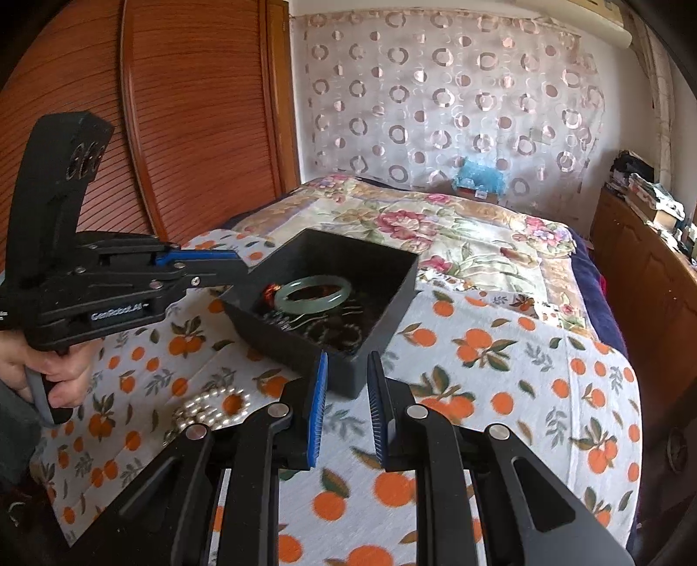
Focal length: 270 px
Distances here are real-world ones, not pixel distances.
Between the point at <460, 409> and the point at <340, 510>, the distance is 11.3 cm.
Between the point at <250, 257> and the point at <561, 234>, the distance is 129.6 cm.
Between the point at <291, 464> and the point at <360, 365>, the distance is 11.0 cm.
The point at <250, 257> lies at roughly 35.3 cm from the camera.
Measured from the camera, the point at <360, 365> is 17.2 cm away.
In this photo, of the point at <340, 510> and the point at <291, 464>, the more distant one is the point at <340, 510>.
